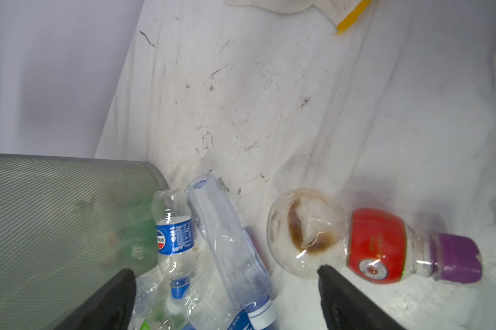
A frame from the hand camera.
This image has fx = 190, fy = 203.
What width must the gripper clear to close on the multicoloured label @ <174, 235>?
Close to 5.3 cm.
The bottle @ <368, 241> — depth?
It's roughly 14.7 cm from the lens.
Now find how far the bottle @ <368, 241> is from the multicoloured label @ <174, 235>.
Close to 23.5 cm.
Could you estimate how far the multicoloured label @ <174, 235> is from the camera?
The camera is 28.8 cm from the multicoloured label @ <174, 235>.
